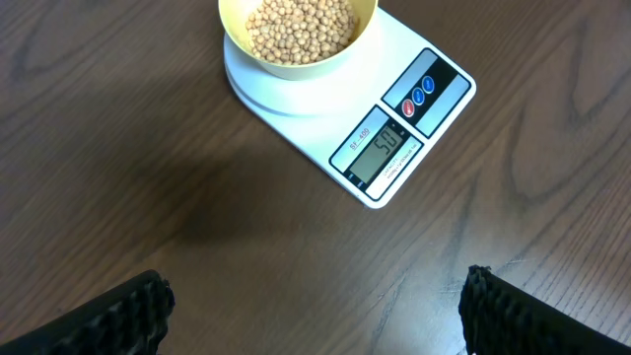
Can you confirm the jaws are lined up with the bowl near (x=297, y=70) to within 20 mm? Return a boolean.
False
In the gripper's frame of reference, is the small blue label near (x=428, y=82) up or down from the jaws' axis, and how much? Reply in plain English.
Measured in the wrist cam image, the small blue label near (x=428, y=82)'s vertical distance from the end effector's aim line is 23 mm up.
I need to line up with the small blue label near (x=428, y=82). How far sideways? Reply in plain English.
With respect to the gripper tips, the lateral displacement of the small blue label near (x=428, y=82) is 100 mm to the right.
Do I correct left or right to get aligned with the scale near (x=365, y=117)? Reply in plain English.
Relative to the end effector, the scale near (x=365, y=117) falls on the right.
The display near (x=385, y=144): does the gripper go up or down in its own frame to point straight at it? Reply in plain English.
In the end effector's frame, pointing straight at the display near (x=385, y=144) requires the gripper to move down.
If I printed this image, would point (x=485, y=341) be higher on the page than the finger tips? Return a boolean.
False.
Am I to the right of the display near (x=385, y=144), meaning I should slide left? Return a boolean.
False
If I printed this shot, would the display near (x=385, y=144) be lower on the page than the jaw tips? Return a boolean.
False.
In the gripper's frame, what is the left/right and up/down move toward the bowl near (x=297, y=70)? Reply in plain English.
The alignment correction needed for the bowl near (x=297, y=70) in the gripper frame is 14 mm to the left and 40 mm up.
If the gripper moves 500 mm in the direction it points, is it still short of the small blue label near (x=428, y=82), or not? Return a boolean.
False
